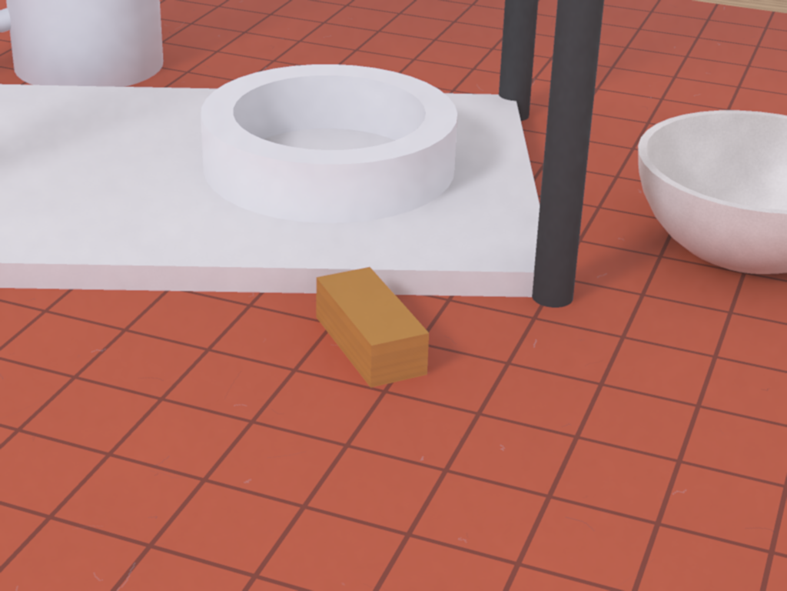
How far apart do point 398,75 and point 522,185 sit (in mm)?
76

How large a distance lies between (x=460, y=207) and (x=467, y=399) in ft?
0.38

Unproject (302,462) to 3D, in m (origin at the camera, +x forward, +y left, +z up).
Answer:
(0.411, 0.027, -0.049)

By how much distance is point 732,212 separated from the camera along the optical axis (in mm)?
481

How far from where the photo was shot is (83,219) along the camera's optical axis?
20.45 inches

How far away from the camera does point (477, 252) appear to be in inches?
19.88

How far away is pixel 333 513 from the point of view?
0.39 meters

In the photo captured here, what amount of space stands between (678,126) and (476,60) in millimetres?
179

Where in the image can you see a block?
(372,326)

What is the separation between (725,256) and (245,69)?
0.923 ft

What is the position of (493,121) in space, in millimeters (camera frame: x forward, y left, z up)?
(609, -43, 75)

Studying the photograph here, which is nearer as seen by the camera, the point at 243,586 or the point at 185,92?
the point at 243,586

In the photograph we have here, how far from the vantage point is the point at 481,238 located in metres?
0.52

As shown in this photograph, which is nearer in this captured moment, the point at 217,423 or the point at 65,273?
the point at 217,423

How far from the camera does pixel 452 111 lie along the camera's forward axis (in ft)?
1.82

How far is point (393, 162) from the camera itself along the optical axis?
1.696ft

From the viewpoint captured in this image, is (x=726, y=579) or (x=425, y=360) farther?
(x=425, y=360)

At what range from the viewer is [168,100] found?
0.62 meters
